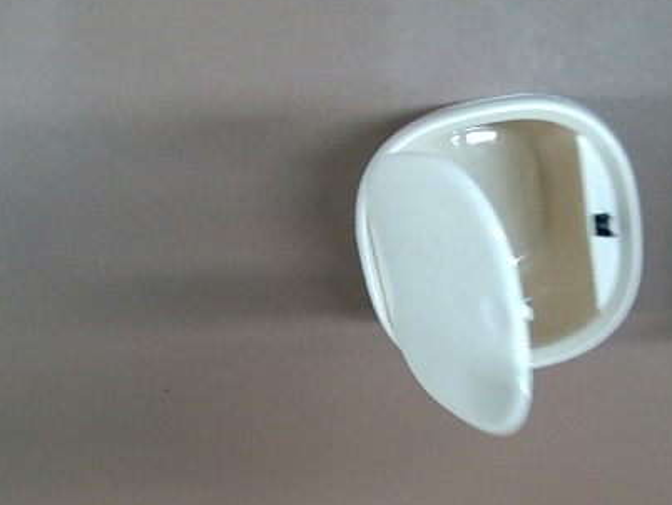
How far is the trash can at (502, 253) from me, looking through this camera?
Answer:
Looks like 264 mm.
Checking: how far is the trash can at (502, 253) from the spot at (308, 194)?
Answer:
They're about 201 mm apart.
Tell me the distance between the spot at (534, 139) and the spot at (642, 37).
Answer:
I'd say 114 mm.
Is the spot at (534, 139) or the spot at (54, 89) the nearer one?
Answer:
That would be the spot at (534, 139).
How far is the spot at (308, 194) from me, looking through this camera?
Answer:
It's roughly 441 mm from the lens.
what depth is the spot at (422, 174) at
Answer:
The spot at (422, 174) sits about 296 mm away.
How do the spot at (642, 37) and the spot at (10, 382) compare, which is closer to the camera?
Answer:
That would be the spot at (642, 37).
